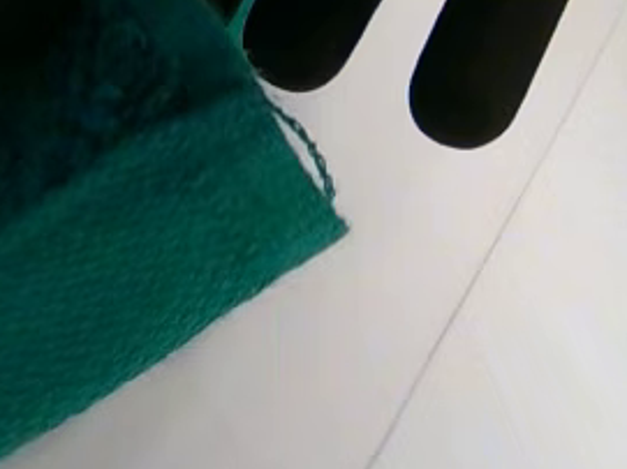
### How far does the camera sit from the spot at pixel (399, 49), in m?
0.294 m from the camera.

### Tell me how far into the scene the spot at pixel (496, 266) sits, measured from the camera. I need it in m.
Approximately 0.291 m.

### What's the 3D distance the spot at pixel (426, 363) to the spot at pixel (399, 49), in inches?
About 3.9 in, straight-line.

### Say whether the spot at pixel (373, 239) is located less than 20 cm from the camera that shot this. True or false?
false

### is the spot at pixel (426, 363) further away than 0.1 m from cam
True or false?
true

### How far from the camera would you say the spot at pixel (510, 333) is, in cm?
Close to 28.7 cm.

